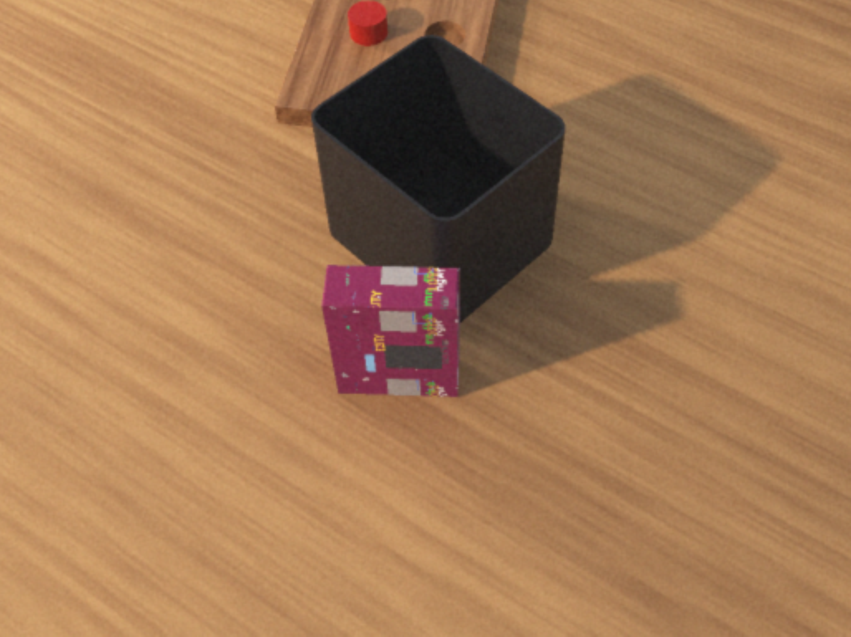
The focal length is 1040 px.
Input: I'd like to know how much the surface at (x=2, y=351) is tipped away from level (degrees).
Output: 0 degrees
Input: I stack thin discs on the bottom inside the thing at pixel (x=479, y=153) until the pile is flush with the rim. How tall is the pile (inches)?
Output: 3.1 inches
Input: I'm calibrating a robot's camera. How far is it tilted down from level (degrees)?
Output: 57 degrees
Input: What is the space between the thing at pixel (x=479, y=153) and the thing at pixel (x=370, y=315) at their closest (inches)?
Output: 0.7 inches
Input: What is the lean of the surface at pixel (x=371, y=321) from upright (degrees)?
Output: 0 degrees
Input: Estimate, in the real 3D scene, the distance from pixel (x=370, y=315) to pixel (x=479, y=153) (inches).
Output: 5.6 inches
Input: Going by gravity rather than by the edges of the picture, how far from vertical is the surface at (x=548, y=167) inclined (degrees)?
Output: 0 degrees
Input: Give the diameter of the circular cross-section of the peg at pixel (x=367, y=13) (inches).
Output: 0.9 inches
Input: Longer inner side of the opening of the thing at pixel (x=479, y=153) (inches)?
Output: 3.4 inches
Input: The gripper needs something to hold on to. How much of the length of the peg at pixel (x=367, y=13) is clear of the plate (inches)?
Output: 0.6 inches
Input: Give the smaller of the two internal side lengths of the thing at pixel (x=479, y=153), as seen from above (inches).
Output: 3.0 inches
